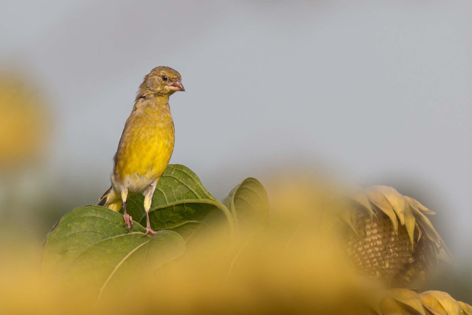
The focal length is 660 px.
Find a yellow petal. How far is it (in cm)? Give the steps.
Location: (382, 205)
Edge pixels: (368, 187), (398, 233)
Span in the image = √((398 − 368)² + (233 − 187)²) = 55 px
Real span ≈ 3.7 cm
Depth = focal length × real span / span in the image = 660 × 3.7 / 55 = 44.4 cm
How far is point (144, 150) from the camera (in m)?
0.613
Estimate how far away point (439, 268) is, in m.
0.476
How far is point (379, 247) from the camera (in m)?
0.437
